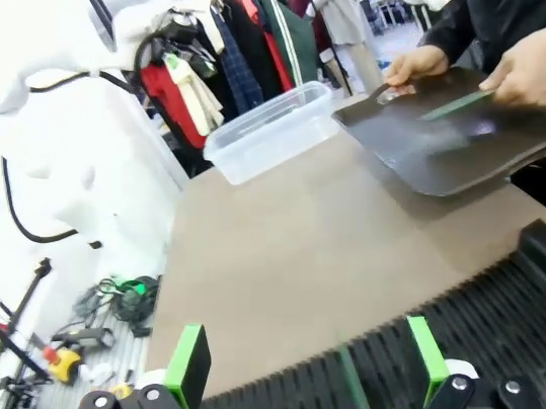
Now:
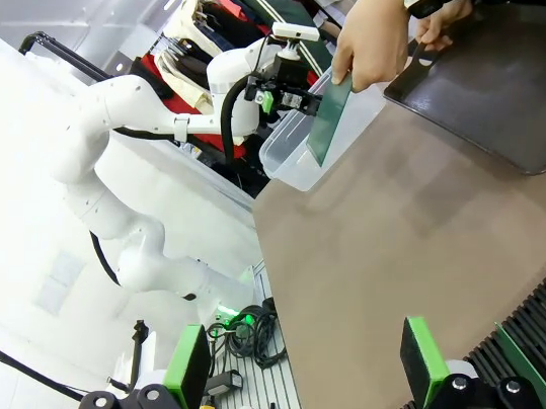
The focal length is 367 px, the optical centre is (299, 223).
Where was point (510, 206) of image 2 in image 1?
[408, 242]
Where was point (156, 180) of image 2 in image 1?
[115, 137]
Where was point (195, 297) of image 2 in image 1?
[100, 246]
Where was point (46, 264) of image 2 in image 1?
out of view
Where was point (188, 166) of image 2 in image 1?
[150, 137]
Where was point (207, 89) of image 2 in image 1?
[195, 72]
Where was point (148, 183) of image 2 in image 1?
[106, 137]
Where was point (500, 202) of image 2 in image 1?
[400, 237]
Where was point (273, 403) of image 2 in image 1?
[131, 370]
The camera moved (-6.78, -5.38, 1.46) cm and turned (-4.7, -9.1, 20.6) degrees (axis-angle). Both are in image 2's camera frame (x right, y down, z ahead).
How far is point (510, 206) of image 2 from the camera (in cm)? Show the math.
In image 1: (408, 242)
Lens distortion: too large to triangulate
Depth ≈ 41.9 cm
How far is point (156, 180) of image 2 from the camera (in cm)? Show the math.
In image 1: (115, 137)
Lens distortion: too large to triangulate
Depth ≈ 192.8 cm
